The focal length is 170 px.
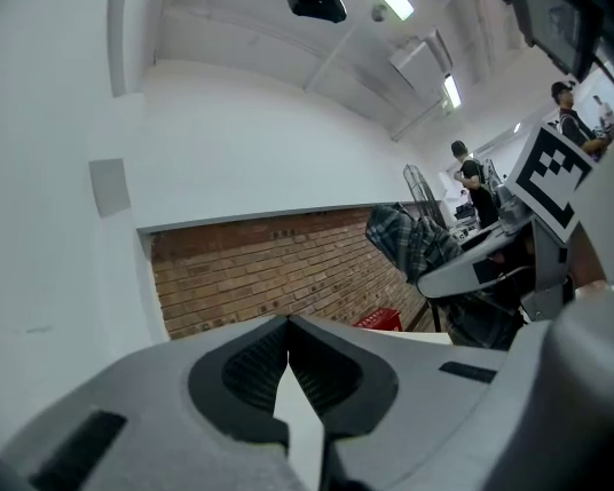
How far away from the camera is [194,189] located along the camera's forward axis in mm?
729

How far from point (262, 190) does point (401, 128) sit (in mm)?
4123

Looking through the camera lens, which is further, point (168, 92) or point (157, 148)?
point (168, 92)

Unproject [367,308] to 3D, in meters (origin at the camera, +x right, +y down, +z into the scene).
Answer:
(0.506, 0.527, 1.396)

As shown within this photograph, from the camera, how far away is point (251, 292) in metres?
0.92

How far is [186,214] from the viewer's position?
0.68 meters

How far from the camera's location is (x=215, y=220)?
79.6 cm

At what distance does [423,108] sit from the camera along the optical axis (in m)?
2.70

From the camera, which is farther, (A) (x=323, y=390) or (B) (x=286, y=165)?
(B) (x=286, y=165)

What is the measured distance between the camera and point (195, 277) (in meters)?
0.77

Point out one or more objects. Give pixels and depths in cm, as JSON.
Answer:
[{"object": "umbrella", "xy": [412, 239], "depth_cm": 17.2}]

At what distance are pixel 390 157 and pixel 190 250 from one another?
302.9 cm

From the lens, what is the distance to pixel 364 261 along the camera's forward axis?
1.55m

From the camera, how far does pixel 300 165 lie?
121.9 centimetres

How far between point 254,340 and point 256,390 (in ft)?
0.10

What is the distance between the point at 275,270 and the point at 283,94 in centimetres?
183.7

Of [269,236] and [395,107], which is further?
[395,107]

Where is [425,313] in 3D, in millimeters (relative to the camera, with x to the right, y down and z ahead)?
(1504, 861, 1942)
